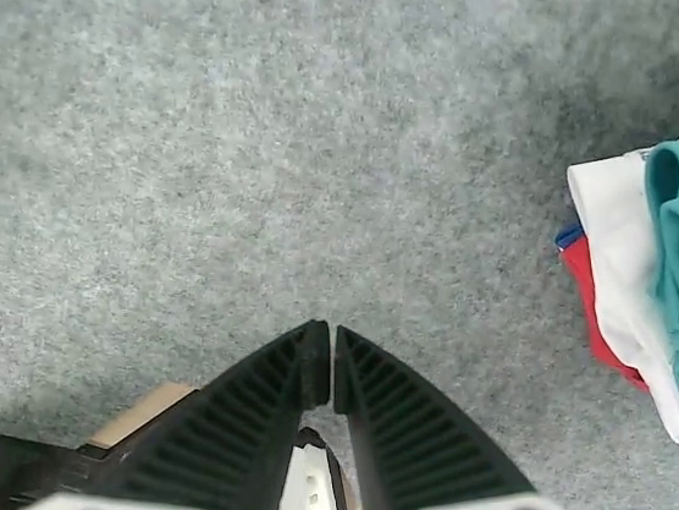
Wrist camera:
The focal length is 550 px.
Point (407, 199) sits 8.6 inches from the camera.
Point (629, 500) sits 10.8 inches from the camera.
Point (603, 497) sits 10.8 inches from the camera.
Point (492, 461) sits 3.4 inches from the camera.
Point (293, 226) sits 8.8 inches from the camera.
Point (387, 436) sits 3.8 inches from the camera.
